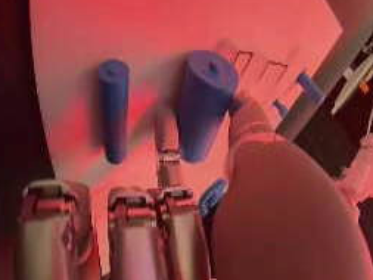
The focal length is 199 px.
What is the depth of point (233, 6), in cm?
10.8
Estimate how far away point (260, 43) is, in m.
0.151
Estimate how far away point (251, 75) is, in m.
0.157
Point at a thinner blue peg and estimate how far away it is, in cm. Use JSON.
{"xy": [114, 105], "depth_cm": 8.4}
